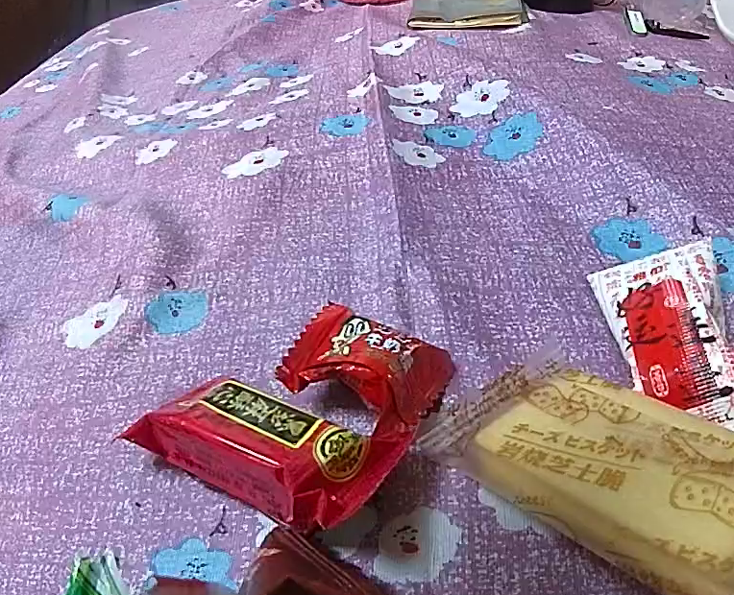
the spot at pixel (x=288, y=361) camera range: 13.9 centimeters
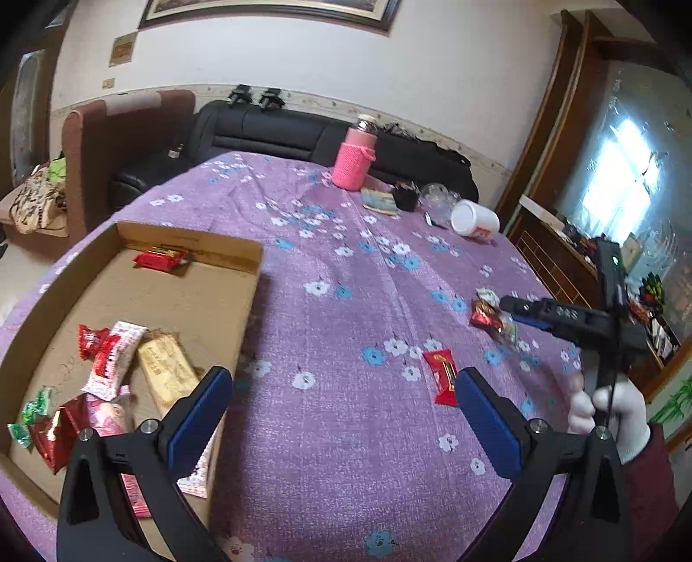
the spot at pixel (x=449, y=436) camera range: 19.5 centimeters
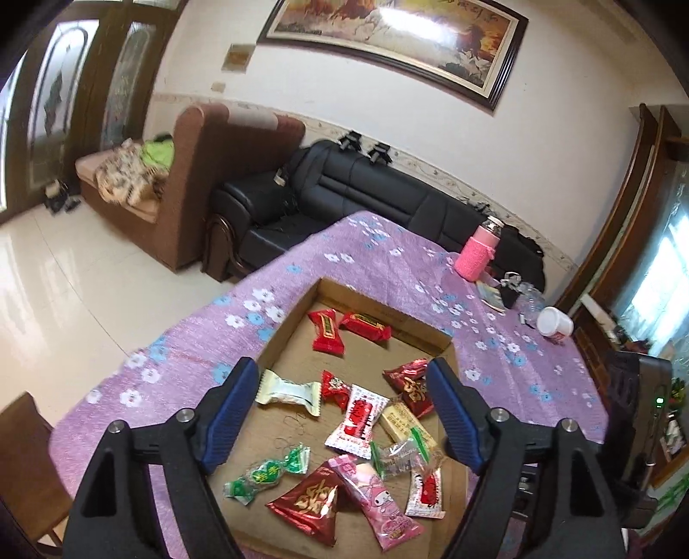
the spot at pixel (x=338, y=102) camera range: 149.7 centimeters
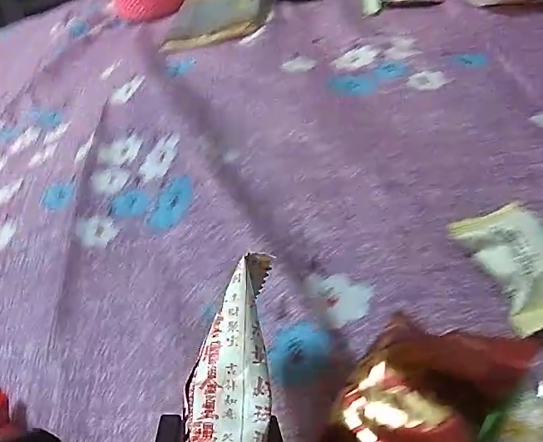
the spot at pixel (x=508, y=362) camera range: 11.9 centimeters
